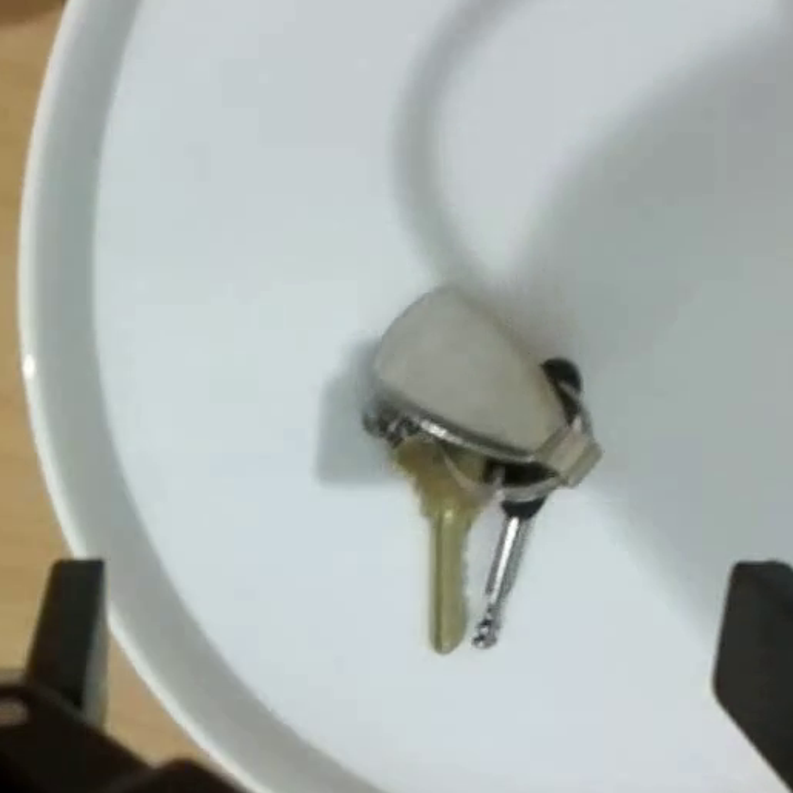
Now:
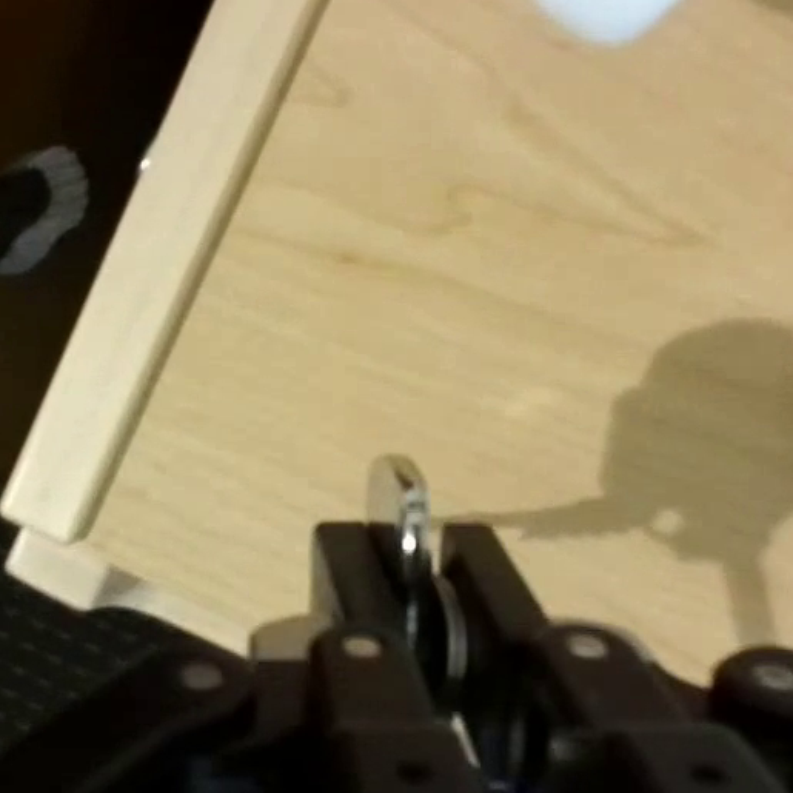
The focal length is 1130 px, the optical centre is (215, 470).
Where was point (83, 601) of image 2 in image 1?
out of view
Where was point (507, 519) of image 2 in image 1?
out of view
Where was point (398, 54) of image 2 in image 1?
out of view
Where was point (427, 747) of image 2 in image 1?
on the gripper
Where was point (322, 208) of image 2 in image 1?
out of view
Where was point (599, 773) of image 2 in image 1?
on the gripper
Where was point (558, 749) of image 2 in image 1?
on the gripper
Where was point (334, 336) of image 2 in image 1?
out of view
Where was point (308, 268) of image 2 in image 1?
out of view
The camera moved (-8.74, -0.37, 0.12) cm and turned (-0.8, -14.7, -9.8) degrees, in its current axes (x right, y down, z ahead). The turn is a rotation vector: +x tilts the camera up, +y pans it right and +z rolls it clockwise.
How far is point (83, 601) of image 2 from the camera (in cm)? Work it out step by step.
Same point in image 1: out of view, so can't triangulate
Depth by eye ≈ 26.6 cm
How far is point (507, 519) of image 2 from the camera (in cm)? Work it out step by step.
Same point in image 1: out of view, so can't triangulate
Depth by eye ≈ 23.1 cm
